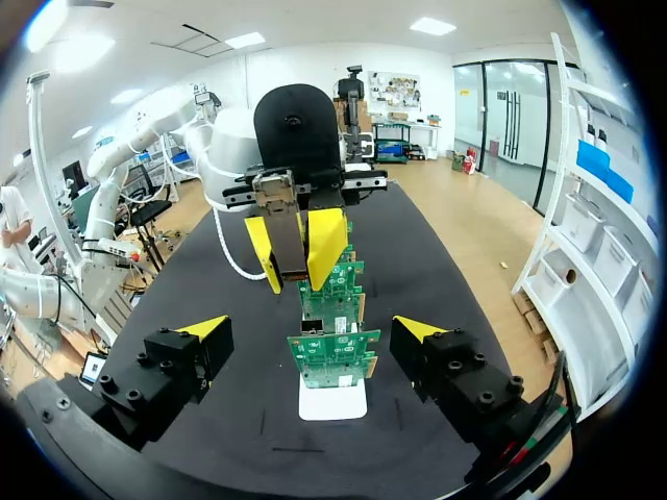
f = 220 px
Compute the depth of the spot at pixel 267,74 in camera coordinates. [feet] -> 9.7 ft or so.
Give the 3D distance separating the spot at pixel 396,101 and the spot at pixel 178,189. [feet] -> About 15.3 ft.
What's the depth of the spot at pixel 491,280 in this frame in feet? -> It's about 4.0 ft away.
how far between the spot at pixel 187,210 and the spot at pixel 170,216
[feet] -> Roughly 1.0 ft.
Of the spot at pixel 396,101 and the spot at pixel 491,196, which lies nearer to the camera? -> The spot at pixel 491,196, it seems.
Say the depth of the spot at pixel 170,216. [feet] -> 8.8 ft, roughly.
quick q: the spot at pixel 187,210 under 5 ft from the cam? -> no
How far back from the lens is the spot at pixel 178,189 in feet? -> I'd estimate 12.6 ft.
